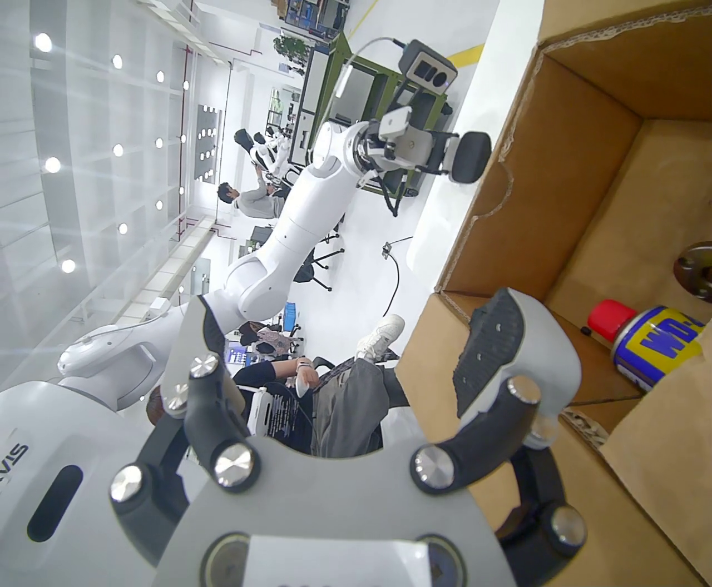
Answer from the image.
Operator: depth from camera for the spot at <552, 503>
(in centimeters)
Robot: I'd say 6.1cm.
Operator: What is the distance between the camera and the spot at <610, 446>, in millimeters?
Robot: I'd say 122mm.
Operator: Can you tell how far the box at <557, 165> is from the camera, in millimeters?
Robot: 247mm, roughly.
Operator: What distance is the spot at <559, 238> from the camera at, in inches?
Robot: It's 11.3in away.
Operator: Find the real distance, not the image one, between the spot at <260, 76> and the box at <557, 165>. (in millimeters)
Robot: My estimate is 6587mm.
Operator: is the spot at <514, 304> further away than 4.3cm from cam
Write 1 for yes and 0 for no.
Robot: 1
